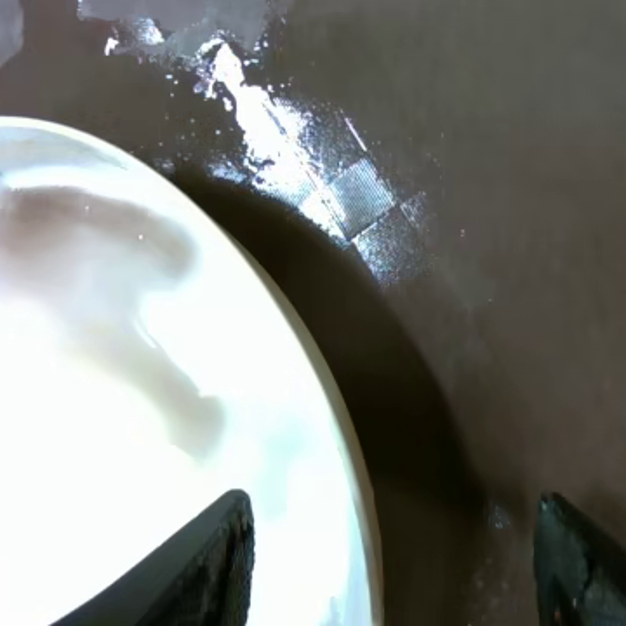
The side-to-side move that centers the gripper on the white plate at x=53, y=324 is 3 in to the left.
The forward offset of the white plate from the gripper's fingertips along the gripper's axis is 2 in.
